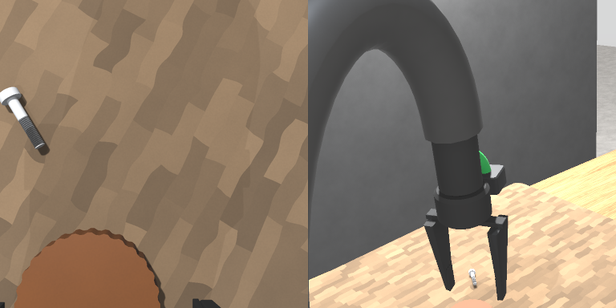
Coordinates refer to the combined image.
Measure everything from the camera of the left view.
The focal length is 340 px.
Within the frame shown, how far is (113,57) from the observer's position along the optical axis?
0.162 metres

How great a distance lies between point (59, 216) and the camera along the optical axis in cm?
15.6

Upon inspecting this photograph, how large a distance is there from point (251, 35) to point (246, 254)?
4.11 inches

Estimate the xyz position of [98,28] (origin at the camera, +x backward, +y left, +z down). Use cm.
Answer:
(-16.3, 2.6, -6.0)

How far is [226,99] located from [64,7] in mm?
89

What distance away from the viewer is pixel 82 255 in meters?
0.143

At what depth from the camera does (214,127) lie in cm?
16.4

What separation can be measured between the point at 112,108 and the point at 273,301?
4.57 inches

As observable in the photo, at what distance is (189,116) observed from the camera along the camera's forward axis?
163 millimetres

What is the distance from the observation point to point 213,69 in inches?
6.53

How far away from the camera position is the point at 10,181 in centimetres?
15.5

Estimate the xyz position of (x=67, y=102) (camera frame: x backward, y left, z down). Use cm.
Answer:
(-15.9, 4.0, -2.4)

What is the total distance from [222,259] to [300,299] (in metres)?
0.041

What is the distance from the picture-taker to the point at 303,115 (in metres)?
0.168
